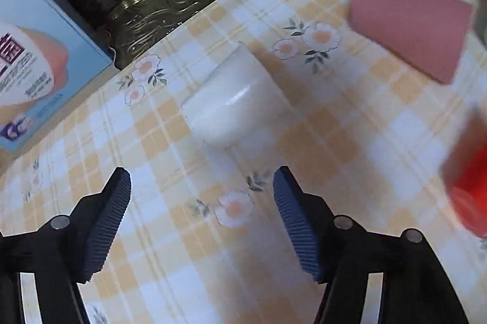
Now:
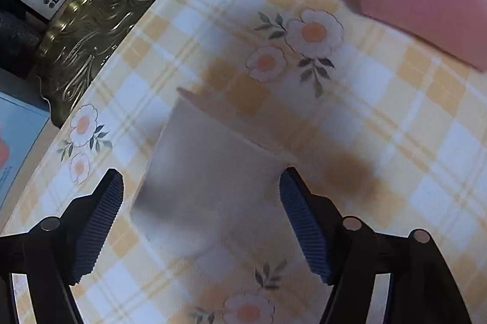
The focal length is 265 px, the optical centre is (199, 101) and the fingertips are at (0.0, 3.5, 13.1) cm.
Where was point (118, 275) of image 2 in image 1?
[141, 173]
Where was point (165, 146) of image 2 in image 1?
[212, 81]
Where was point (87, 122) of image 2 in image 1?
[150, 65]
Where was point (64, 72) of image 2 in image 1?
[132, 34]
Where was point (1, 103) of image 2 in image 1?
[78, 38]
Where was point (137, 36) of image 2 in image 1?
[202, 17]
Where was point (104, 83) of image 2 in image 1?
[170, 42]
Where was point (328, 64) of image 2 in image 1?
[325, 56]
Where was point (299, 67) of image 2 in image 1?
[306, 55]
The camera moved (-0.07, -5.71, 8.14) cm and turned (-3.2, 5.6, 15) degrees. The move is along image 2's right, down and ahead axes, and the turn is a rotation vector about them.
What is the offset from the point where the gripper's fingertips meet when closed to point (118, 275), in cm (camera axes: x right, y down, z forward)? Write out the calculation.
Match in image 1: (141, 173)
Lens distortion: too large to triangulate
Depth by eye ≈ 15.4 cm
Right of the camera ≈ -5.8 cm
Down from the camera ≈ 12.6 cm
Offset = (right, down, depth) - fingertips = (-5.8, 12.6, 15.4) - (0.0, 3.5, 13.1) = (-5.8, 9.1, 2.3) cm
Would the fingertips close on that exact spot? no
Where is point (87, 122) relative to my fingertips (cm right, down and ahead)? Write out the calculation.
Match in image 1: (150, 65)
Lens distortion: small
Corrected for the turn = (150, 65) rotated by (3.2, -5.6, -15) degrees = (112, 67)
Parallax in y = 67 - 122 = -55 px
Pixels from centre = 67 - 101 = -34 px
Depth = (focal length * move down - pixels from centre * move ahead) / parallax = (265 * (-5.71) - (-34) * 8.14) / (-55) = (-1513.15 - (-276.76)) / (-55) = -1236.39 / (-55) = 22.5 cm
Right of the camera ≈ -10.1 cm
Down from the camera ≈ 1.9 cm
Offset = (right, down, depth) - fingertips = (-10.1, 1.9, 22.5) - (0.0, 3.5, 13.1) = (-10.1, -1.6, 9.4) cm
Would the fingertips close on that exact spot? no
